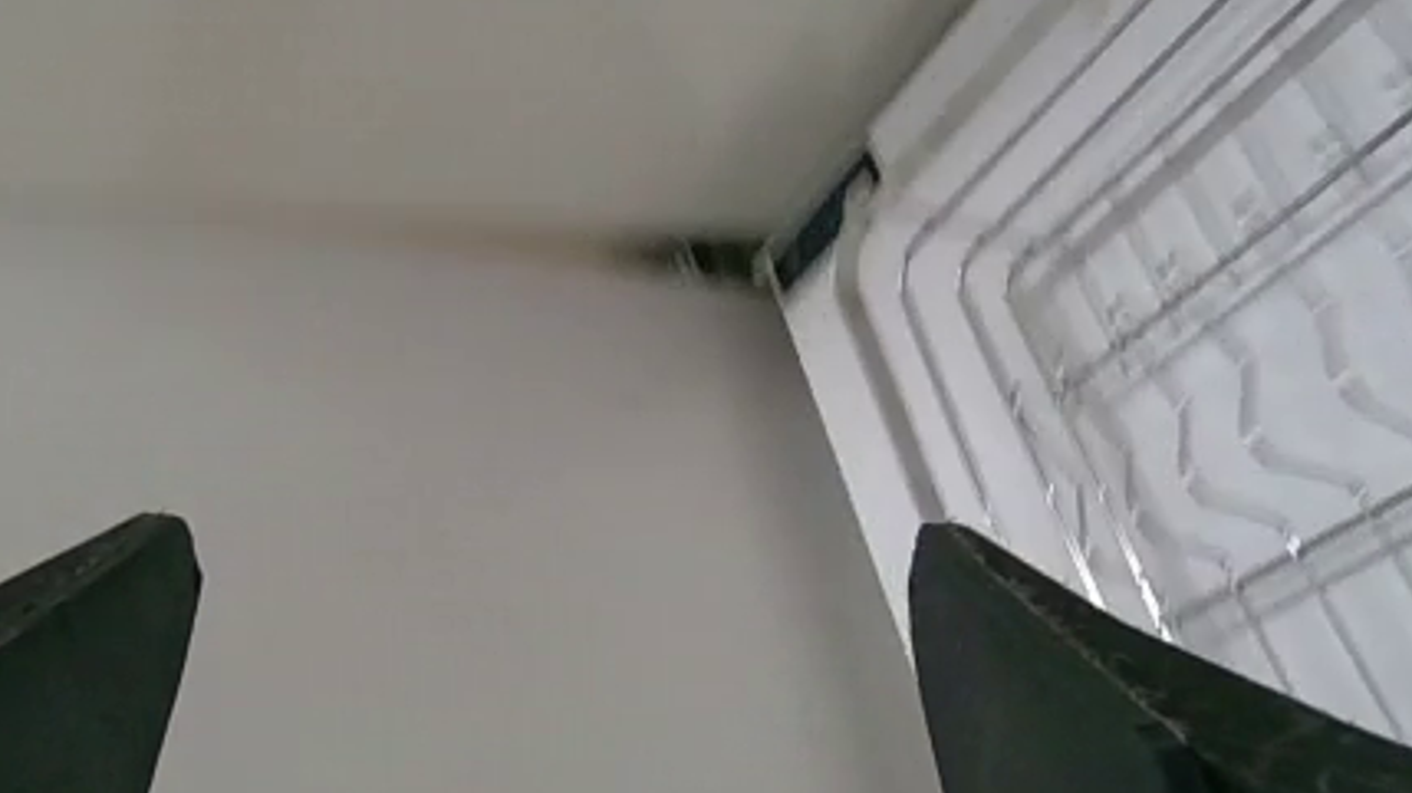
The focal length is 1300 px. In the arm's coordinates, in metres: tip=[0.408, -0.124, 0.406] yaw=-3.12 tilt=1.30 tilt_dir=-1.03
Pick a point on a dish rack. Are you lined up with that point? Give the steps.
Dish rack: at (1255, 291)
Where the gripper would land if lowered straight down: right of the image
Error right in the image ≈ -0.178 m
Error up in the image ≈ 0.097 m
Image right, in the arm's axes = (cos(yaw), sin(yaw)) = (cos(-3.12), sin(-3.12)) = (-1.000, -0.022)
Image up, in the arm's axes = (-sin(yaw), cos(yaw)) = (0.022, -1.000)
Move = error right * image right + error up * image up = -0.178 * (-1.000, -0.022) + 0.097 * (0.022, -1.000) = (0.180, -0.093) m
Goal = tip + move = (0.408, -0.124) + (0.180, -0.093) = (0.588, -0.217) m
Length of the move = sqrt(0.180^2 + (-0.093)^2) = 0.203 m
Lined up (within 0.02 m)? 0.203 >= 0.02, so no
